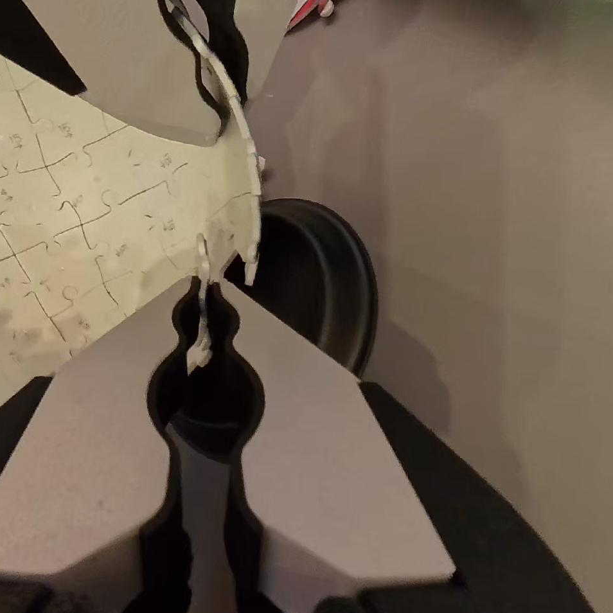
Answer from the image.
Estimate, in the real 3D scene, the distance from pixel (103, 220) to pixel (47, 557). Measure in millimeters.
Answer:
149 millimeters.
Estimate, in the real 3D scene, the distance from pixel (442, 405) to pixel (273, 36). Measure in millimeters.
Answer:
98 millimeters.
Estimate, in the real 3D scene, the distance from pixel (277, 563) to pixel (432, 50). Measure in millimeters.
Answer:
156 millimeters.
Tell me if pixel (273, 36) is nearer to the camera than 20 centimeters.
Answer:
Yes.
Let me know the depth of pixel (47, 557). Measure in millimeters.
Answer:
58 millimeters.
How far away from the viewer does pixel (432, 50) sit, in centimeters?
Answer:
17.1 centimeters.
